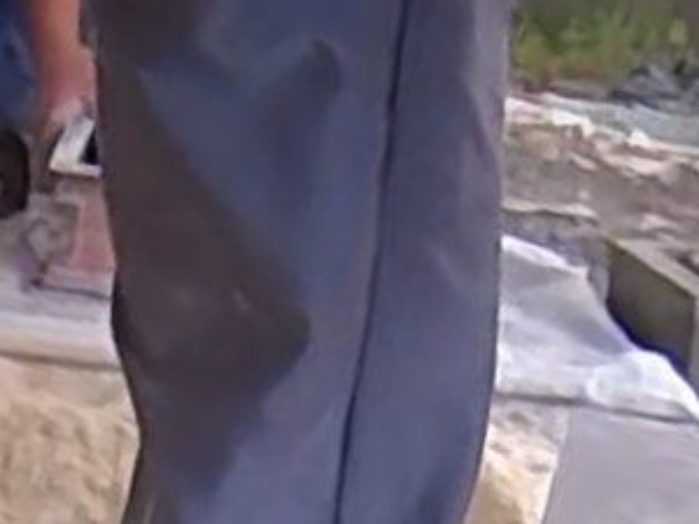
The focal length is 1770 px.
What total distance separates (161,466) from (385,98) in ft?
0.48

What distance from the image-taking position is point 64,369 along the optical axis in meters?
1.28

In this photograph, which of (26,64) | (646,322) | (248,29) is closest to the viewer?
(248,29)

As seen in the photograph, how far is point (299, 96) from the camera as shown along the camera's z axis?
1.755 feet

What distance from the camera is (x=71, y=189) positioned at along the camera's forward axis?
4.718 feet

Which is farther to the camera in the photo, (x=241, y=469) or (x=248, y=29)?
(x=241, y=469)

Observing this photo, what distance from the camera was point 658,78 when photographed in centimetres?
282.0

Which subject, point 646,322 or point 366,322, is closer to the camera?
point 366,322

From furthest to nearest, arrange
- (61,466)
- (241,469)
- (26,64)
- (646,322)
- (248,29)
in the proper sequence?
(26,64) → (646,322) → (61,466) → (241,469) → (248,29)

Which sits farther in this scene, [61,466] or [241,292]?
[61,466]

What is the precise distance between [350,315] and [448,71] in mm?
85

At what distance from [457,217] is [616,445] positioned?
0.875 feet

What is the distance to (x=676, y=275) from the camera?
1480 mm

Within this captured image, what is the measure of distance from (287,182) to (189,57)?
5.3 centimetres

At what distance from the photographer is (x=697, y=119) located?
2.69 meters

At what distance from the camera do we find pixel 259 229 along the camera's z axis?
0.54 metres

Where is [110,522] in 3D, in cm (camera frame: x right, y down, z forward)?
(-14.4, 15.8, 106.6)

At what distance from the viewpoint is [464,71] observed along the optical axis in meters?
0.58

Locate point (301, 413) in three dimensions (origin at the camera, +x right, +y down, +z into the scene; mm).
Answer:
(-16, 50, 586)

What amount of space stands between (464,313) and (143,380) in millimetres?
112

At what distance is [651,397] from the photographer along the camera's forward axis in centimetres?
131.8

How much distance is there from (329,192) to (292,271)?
0.03 m

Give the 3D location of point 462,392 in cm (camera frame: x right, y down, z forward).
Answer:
(3.9, 4.5, 62.4)
